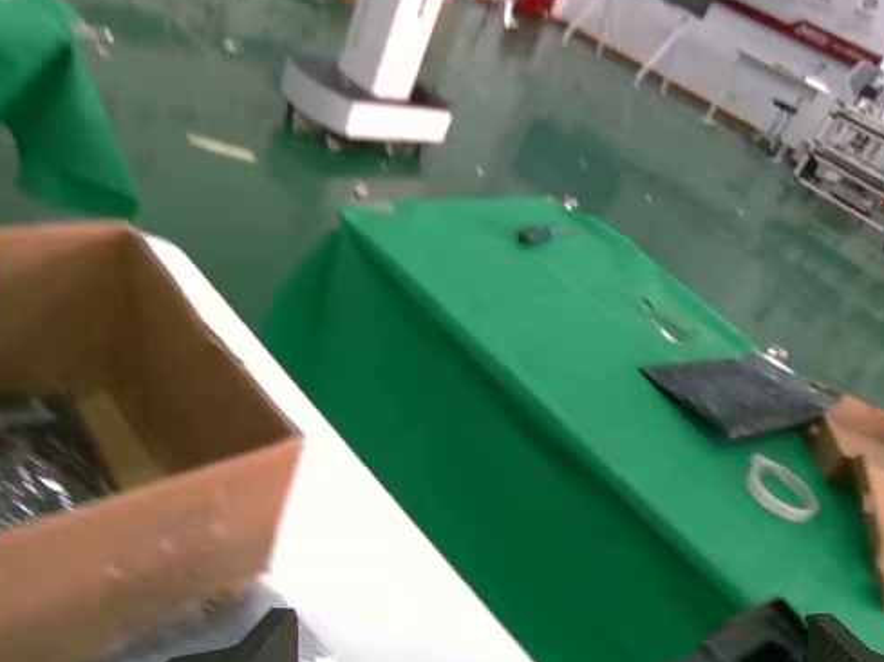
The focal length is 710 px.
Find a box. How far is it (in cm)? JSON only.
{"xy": [84, 321], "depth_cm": 52.7}
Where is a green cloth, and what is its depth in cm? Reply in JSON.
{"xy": [470, 357], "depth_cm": 92.3}
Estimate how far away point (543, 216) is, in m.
1.384
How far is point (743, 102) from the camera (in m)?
7.339
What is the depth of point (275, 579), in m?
0.516
